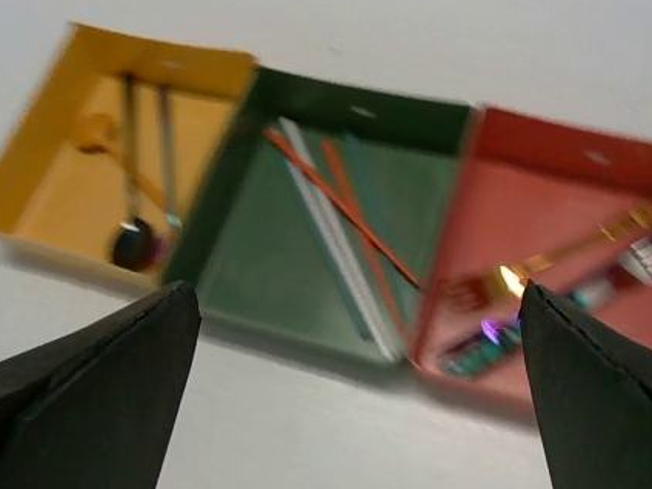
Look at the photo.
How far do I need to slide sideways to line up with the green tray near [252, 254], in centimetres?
Close to 10.0cm left.

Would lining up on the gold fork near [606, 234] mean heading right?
yes

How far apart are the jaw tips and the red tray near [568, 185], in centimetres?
Around 36.7cm to the red tray near [568, 185].

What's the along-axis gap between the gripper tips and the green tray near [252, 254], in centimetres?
21.0cm in the pointing direction.

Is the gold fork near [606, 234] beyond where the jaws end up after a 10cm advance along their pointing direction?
yes

